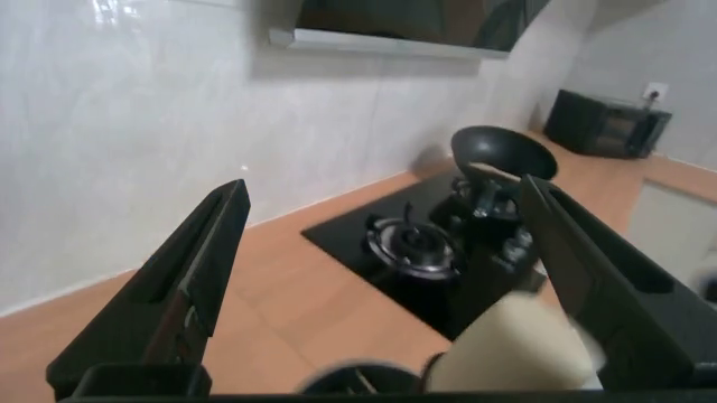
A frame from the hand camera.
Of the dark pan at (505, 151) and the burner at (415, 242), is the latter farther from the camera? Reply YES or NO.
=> NO
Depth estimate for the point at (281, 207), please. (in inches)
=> 31.7 in
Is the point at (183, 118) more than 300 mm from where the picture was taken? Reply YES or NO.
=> YES
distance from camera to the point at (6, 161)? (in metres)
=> 0.410 m
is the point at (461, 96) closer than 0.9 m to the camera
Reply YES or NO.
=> NO
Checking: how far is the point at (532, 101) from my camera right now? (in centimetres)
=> 173.6 cm
